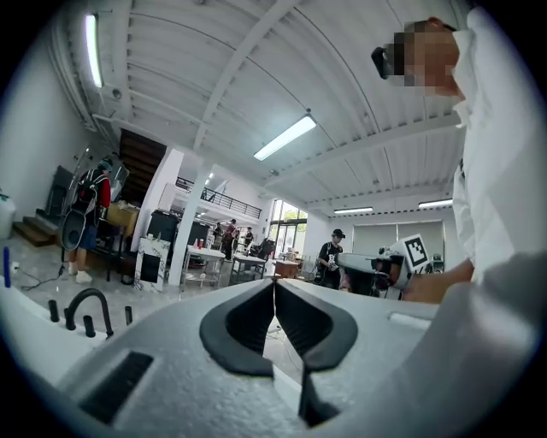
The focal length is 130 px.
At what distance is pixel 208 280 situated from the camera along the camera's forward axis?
2243 millimetres

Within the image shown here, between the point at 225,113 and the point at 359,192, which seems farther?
the point at 359,192

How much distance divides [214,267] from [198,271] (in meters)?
0.515

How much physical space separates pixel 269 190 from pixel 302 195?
1.147 meters

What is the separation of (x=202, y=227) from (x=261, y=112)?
253.2 cm

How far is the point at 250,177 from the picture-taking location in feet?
10.743

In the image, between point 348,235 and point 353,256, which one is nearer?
point 353,256

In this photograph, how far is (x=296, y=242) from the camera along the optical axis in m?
5.275

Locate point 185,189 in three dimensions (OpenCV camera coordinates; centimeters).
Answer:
(-537.2, -156.8, 690.6)

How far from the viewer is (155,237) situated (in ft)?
6.784

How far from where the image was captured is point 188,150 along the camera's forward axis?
2271mm

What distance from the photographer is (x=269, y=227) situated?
5891 millimetres

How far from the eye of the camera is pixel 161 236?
215.1 centimetres

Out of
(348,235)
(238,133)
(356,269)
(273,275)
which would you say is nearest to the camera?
(356,269)

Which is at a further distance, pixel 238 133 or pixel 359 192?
pixel 359 192

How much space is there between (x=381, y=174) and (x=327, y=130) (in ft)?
5.269

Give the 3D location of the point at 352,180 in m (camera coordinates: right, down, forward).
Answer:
(1.830, -0.825, 2.711)

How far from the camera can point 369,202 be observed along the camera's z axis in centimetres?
303.6

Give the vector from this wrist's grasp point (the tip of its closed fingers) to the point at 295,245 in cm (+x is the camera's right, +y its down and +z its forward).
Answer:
(86.4, 119.1, 516.1)

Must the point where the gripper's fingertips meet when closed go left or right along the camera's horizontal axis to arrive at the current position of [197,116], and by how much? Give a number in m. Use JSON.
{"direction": "left", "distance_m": 1.331}

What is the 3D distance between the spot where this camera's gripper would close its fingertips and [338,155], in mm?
2335

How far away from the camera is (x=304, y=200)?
175.38 inches

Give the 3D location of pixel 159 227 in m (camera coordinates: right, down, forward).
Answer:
(-2.348, 0.261, 2.130)

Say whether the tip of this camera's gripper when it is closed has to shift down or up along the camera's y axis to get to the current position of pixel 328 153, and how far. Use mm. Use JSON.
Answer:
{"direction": "up", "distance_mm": 1146}

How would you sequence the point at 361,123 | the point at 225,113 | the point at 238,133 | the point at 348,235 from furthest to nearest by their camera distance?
the point at 348,235
the point at 238,133
the point at 225,113
the point at 361,123

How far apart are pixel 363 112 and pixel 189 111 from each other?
2.647m

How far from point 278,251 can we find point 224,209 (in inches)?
121.44
